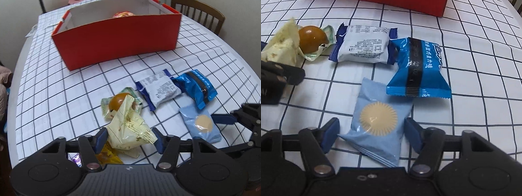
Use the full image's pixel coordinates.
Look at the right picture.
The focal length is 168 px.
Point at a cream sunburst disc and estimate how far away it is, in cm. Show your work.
Location: (378, 119)
Endpoints: (360, 113), (396, 124)
Apparent span = √((396 − 360)² + (124 − 113)²) = 38 px
True span ≈ 3.3 cm
Depth = focal length × true span ÷ apparent span = 168 × 3.3 ÷ 38 = 14.6 cm
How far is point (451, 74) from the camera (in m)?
0.20
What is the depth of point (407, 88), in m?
0.17
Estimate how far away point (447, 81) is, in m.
0.20
